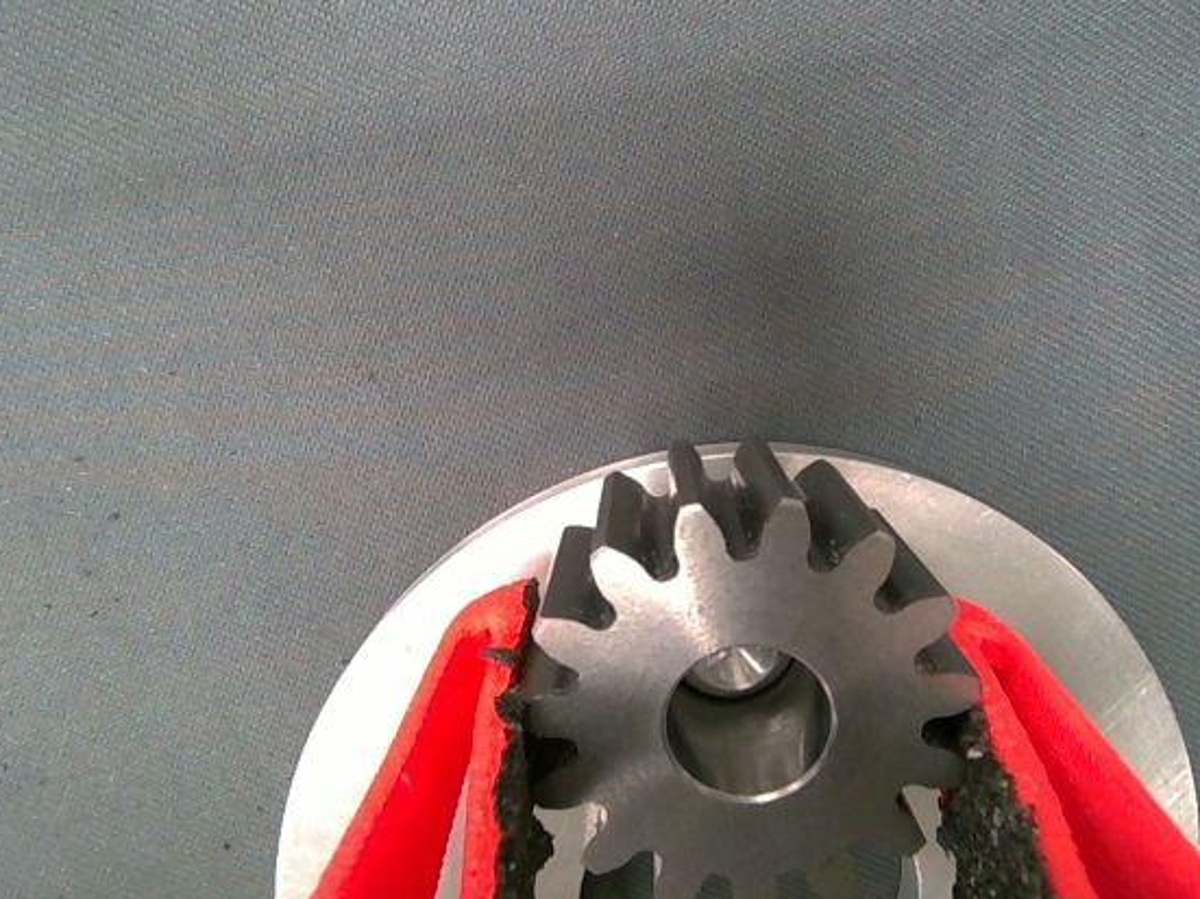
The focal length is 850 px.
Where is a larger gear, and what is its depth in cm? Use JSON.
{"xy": [750, 671], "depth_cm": 8.5}
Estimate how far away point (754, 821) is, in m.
0.08
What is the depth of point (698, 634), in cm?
7.4
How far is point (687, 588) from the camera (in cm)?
7.3
